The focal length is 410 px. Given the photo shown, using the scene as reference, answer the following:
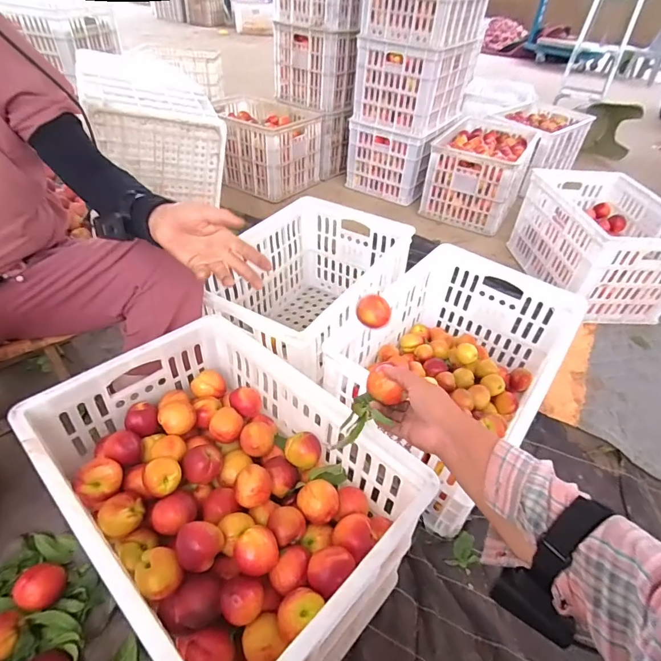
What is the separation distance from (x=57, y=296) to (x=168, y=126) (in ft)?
1.722

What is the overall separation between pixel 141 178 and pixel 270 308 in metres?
0.477

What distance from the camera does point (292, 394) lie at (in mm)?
675

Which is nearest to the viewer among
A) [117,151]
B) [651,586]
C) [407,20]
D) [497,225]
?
[651,586]

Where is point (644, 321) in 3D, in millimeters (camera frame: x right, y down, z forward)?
(979, -29, 1271)

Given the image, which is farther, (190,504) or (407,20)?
(407,20)

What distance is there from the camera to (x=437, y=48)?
138.0 centimetres

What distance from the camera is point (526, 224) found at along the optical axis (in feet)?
4.771

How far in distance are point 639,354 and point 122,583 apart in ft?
4.356

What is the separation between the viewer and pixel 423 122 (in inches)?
60.39

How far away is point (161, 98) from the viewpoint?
3.430 feet

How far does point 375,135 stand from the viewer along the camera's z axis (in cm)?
164.8

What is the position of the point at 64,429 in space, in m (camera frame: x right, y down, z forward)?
(-0.413, 0.154, 0.634)

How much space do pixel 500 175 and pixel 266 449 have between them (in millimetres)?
1305

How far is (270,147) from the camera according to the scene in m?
1.556

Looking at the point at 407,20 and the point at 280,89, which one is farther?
the point at 280,89

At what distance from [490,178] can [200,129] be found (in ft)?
3.364

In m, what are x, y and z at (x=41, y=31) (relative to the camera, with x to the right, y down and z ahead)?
(-1.037, -1.074, 1.467)

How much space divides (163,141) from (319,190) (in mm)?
874

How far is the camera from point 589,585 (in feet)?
1.045

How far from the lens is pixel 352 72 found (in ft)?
5.399

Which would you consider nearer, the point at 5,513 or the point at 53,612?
the point at 53,612

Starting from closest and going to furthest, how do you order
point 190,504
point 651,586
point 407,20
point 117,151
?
point 651,586, point 190,504, point 117,151, point 407,20
